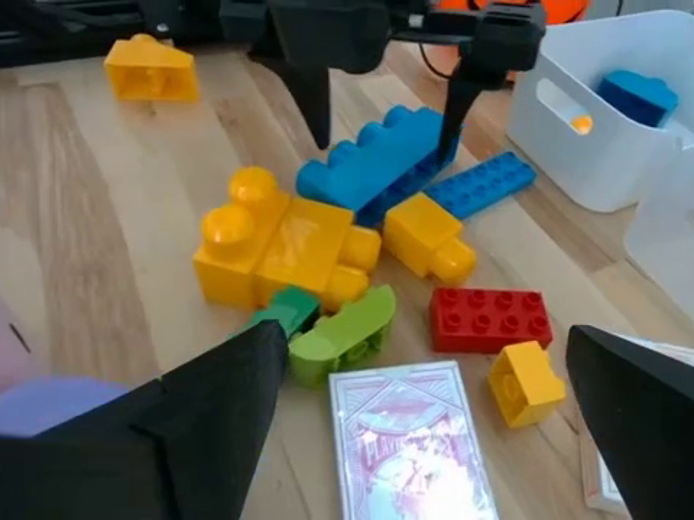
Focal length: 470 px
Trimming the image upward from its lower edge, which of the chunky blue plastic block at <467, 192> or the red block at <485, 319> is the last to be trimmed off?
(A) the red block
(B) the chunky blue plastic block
(B)
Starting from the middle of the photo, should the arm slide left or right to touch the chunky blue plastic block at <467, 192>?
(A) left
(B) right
(B)
